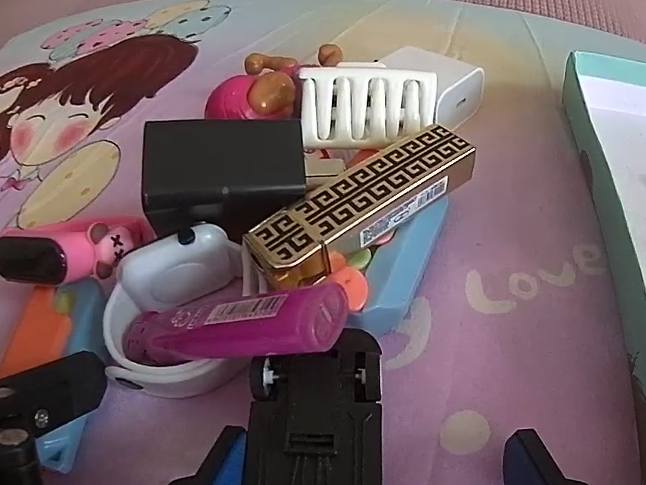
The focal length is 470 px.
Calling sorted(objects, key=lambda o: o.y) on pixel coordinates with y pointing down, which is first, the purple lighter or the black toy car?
the purple lighter
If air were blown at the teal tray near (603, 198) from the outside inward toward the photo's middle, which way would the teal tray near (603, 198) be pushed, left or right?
left
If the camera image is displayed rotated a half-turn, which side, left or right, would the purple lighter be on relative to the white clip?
right
